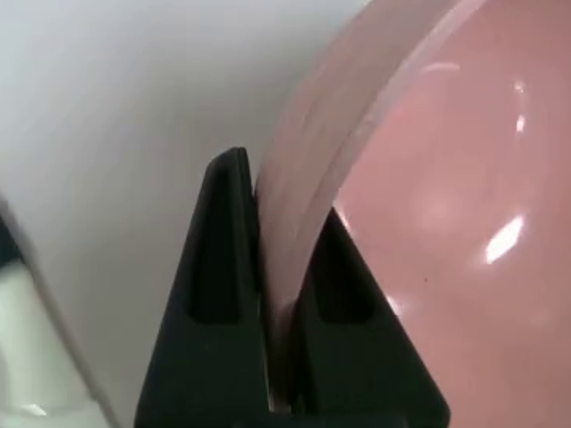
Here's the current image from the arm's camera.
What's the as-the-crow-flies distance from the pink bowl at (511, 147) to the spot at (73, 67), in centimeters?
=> 16.4 centimetres.
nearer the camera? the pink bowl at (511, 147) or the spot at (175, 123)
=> The pink bowl at (511, 147).
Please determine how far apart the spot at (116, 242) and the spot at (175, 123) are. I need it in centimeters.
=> 5.7 centimetres.
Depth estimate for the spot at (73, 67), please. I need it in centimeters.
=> 20.5 centimetres.
